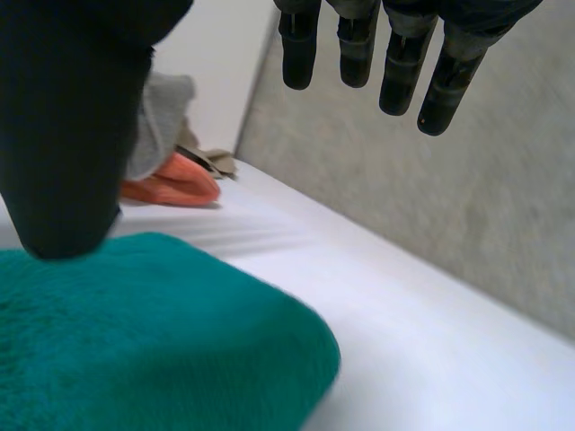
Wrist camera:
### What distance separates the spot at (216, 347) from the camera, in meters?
approximately 0.191 meters

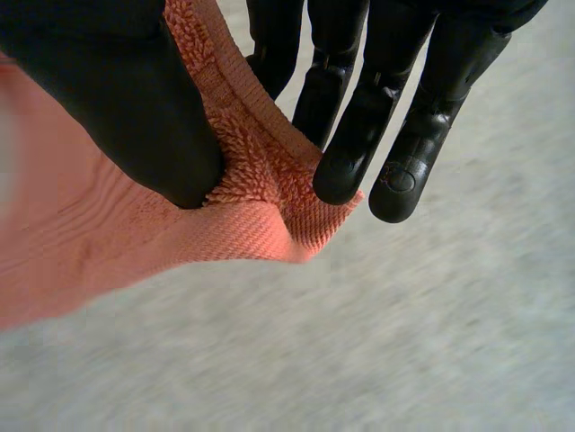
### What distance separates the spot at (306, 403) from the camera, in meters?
approximately 0.563 meters

